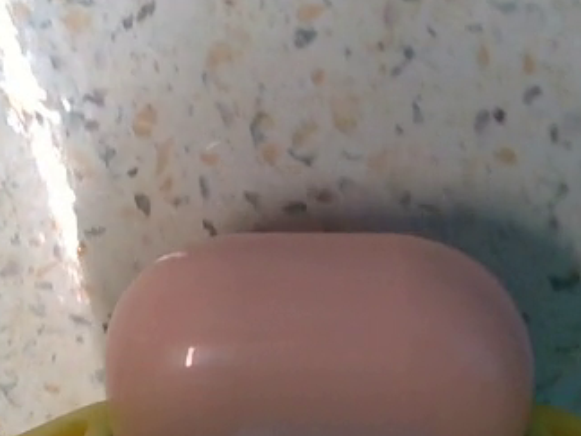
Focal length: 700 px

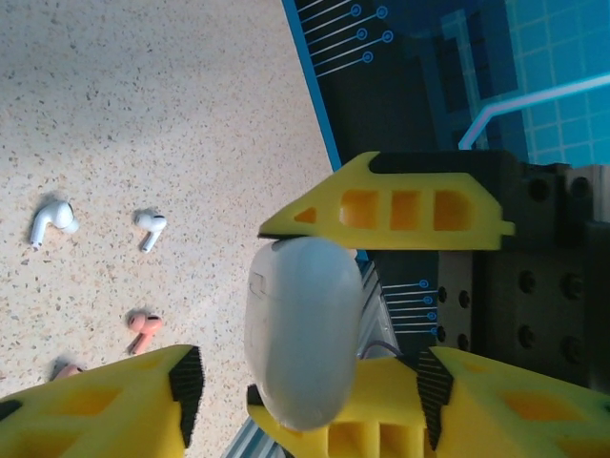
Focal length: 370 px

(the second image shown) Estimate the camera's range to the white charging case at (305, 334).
7.7 cm

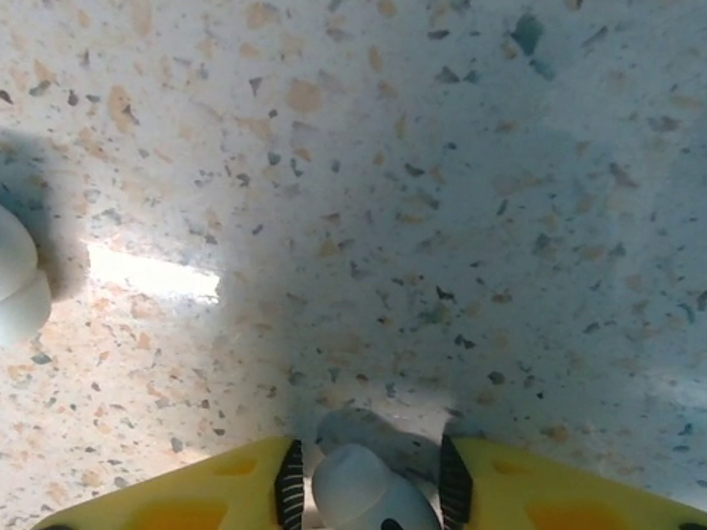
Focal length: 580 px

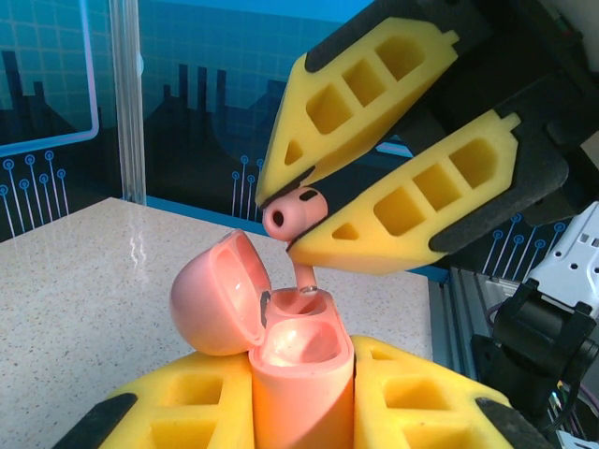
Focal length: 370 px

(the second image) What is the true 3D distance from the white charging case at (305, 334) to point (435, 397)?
3.0 cm

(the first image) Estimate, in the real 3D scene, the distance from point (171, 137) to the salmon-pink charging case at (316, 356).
3.2 cm

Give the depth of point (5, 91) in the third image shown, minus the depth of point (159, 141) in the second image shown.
-25.0 cm

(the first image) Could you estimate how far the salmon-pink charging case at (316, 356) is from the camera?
6.5 cm

